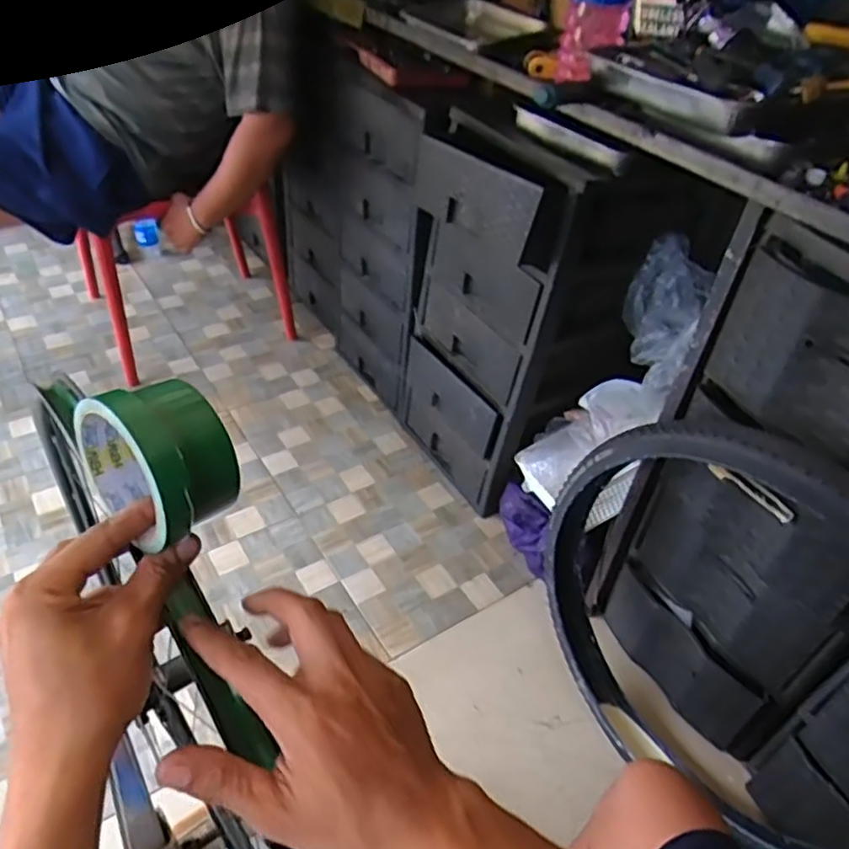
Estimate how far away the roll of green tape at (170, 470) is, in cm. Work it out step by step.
Endpoints: (107, 391), (161, 552)
Actual span ≈ 9.4 cm
Span in pixels = √((161 - 107)² + (552 - 391)²) = 170 px
Focal length ≈ 670 px
Distance = focal length × actual span / span in pixels = 670 × 9.4 / 170 = 37.0 cm
